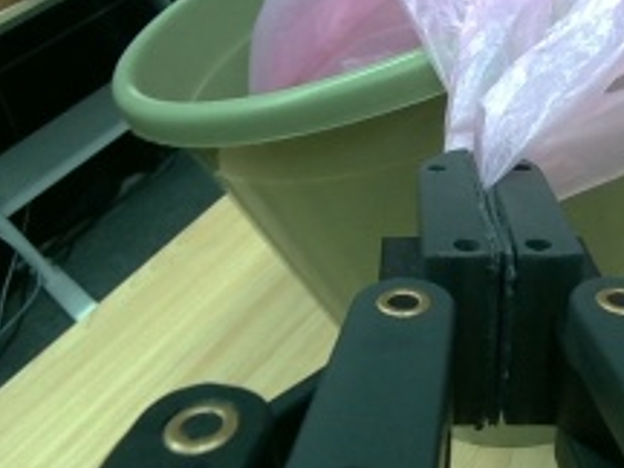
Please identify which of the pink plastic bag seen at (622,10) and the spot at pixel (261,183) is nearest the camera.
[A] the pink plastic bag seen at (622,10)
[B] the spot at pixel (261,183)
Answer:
A
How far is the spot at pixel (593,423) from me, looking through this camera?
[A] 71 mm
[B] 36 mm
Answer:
A
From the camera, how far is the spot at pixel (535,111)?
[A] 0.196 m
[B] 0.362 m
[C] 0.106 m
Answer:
C
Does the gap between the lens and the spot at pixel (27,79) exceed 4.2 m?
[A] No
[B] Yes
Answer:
A
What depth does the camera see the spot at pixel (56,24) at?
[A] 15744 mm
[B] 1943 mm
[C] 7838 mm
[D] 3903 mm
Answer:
B
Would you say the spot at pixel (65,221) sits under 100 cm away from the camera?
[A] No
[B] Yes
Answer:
A
